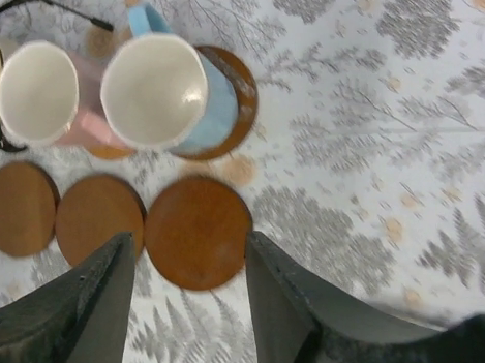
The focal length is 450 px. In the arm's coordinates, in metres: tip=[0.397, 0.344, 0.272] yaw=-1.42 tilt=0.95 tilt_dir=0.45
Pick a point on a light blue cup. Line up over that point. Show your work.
Light blue cup: pixel (170, 104)
Spot straight below the gripper: (308, 212)
Error right in the image ≈ -0.075 m
Error up in the image ≈ 0.078 m
Image right, in the arm's axes = (cos(yaw), sin(yaw)) = (cos(-1.42), sin(-1.42)) = (0.150, -0.989)
Image up, in the arm's axes = (-sin(yaw), cos(yaw)) = (0.989, 0.150)
Move = error right × image right + error up × image up = -0.075 × (0.150, -0.989) + 0.078 × (0.989, 0.150) = (0.066, 0.086) m
Goal = tip + move = (0.397, 0.344) + (0.066, 0.086) = (0.463, 0.430) m
Length of the move = √(0.066² + 0.086²) = 0.108 m
Lined up before the move (within 0.02 m)? 0.108 ≥ 0.02, so no
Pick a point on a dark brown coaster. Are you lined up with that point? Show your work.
Dark brown coaster: pixel (198, 223)
Spot straight below the gripper: (308, 212)
Error right in the image ≈ -0.101 m
Error up in the image ≈ -0.012 m
Image right, in the arm's axes = (cos(yaw), sin(yaw)) = (cos(-1.42), sin(-1.42)) = (0.150, -0.989)
Image up, in the arm's axes = (-sin(yaw), cos(yaw)) = (0.989, 0.150)
Move = error right × image right + error up × image up = -0.101 × (0.150, -0.989) + (-0.012) × (0.989, 0.150) = (-0.027, 0.098) m
Goal = tip + move = (0.397, 0.344) + (-0.027, 0.098) = (0.370, 0.442) m
Length of the move = √((-0.027)² + 0.098²) = 0.102 m
Lined up (within 0.02 m)? 0.102 ≥ 0.02, so no
